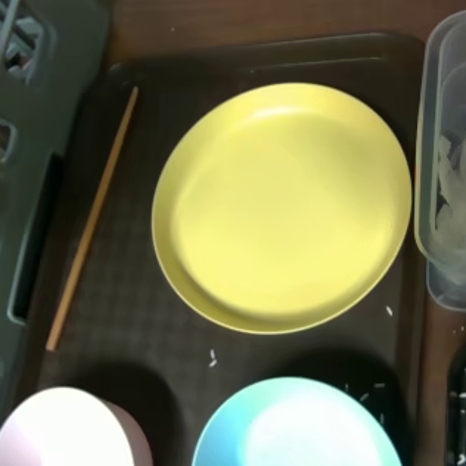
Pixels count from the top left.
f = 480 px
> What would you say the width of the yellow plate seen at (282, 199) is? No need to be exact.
7 inches
